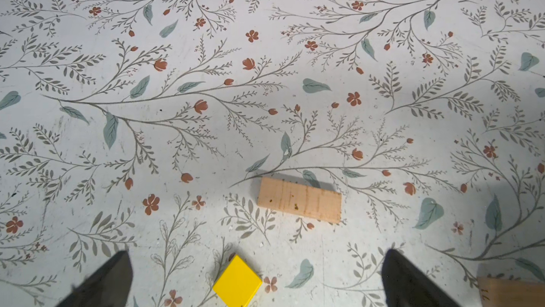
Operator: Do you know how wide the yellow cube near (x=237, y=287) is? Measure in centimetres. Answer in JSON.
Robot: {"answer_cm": 3.0}
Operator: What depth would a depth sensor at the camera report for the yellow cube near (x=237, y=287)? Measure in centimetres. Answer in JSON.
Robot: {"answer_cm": 20.9}
